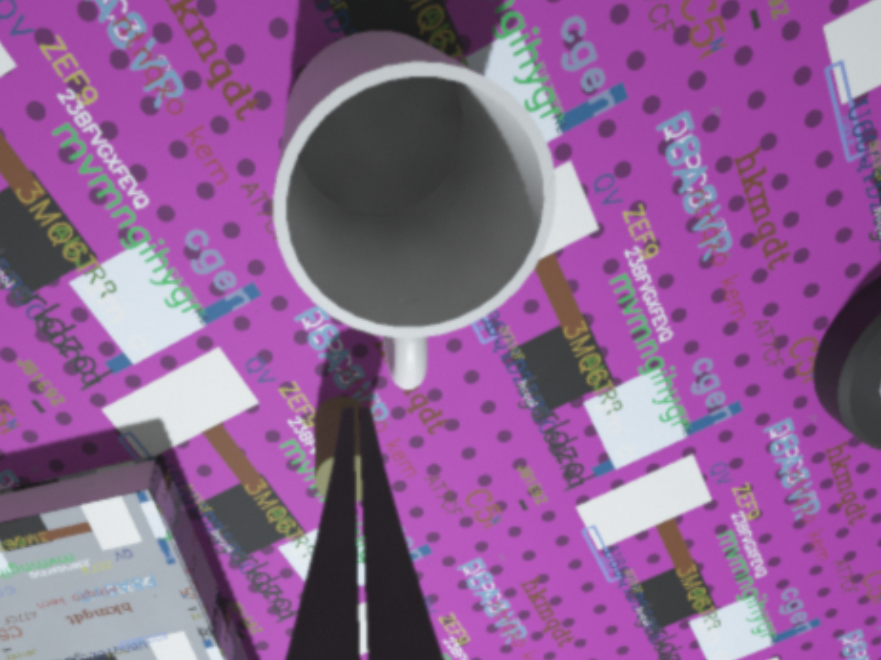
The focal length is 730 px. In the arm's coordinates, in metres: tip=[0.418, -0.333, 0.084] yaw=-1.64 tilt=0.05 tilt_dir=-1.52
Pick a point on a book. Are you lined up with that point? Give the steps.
Book: pixel (84, 622)
Spot straight below the gripper: (329, 178)
Gap right in the picture ≈ -0.120 m
Gap up in the picture ≈ -0.196 m
Picture right, in the arm's axes = (cos(yaw), sin(yaw)) = (cos(-1.64), sin(-1.64)) = (-0.069, -0.998)
Picture up, in the arm's axes = (-sin(yaw), cos(yaw)) = (0.998, -0.069)
Move = gap right · picture right + gap up · picture up = -0.120 · (-0.069, -0.998) + (-0.196) · (0.998, -0.069) = (-0.187, 0.133) m
Goal = tip + move = (0.418, -0.333) + (-0.187, 0.133) = (0.231, -0.200) m
Distance to move = √((-0.187)² + 0.133²) = 0.229 m
Lined up (within 0.02 m)? 0.229 ≥ 0.02, so no
